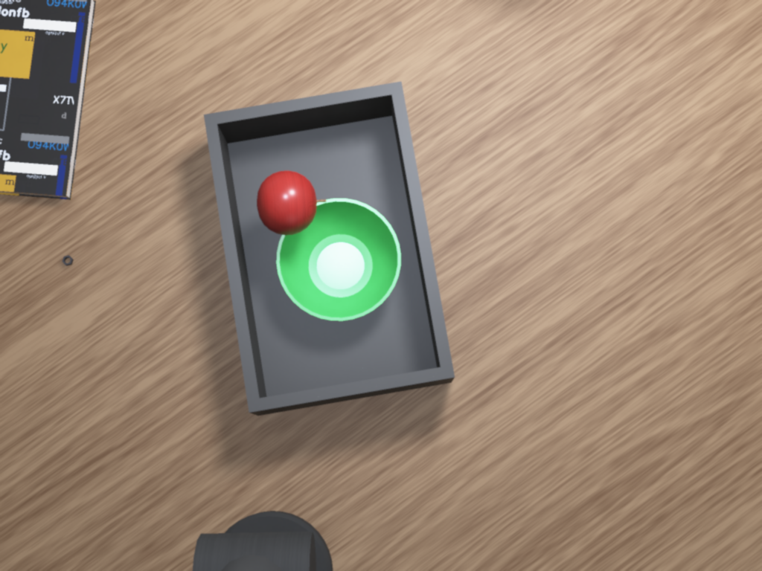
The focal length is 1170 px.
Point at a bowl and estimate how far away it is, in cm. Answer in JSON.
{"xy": [340, 261], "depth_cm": 120.9}
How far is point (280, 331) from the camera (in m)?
1.20
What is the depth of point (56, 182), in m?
1.22
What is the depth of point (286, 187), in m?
1.12
